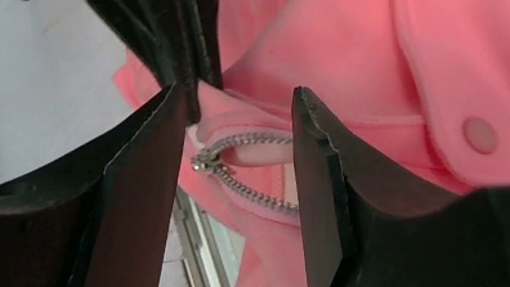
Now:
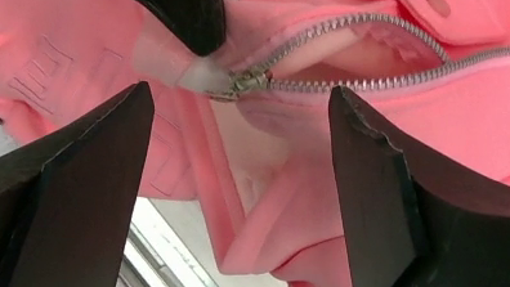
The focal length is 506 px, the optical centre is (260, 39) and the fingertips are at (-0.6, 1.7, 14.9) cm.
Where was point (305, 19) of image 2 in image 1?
[241, 124]
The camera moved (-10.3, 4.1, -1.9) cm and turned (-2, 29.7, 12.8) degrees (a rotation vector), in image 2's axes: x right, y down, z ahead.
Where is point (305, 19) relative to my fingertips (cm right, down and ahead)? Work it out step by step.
In image 1: (241, 124)
Lens distortion: small
Without the rotation = (241, 124) rotated by (2, -29.7, -12.8) degrees = (-28, 153)
Shift in x = -28 - 305 = -333 px
Pixels from centre = -28 - 260 = -288 px
Depth = (focal length * move right - pixels from centre * move ahead) / shift = (506 * (-10.3) - (-288) * (-1.9)) / (-333) = (-5211.8 - 547.2) / (-333) = -5759 / (-333) = 17.3 cm
Right of the camera = (x - centre x) * depth / focal length = (305 - 260) * 17.3 / 506 = 1.5 cm
Down from the camera = (y - centre y) * depth / focal length = (19 - 39) * 17.3 / 506 = -0.7 cm
From the fingertips = (right, down, depth) - fingertips = (1.5, -0.7, 17.3) - (-0.6, 1.7, 14.9) = (2.1, -2.4, 2.4) cm
Between the fingers? no
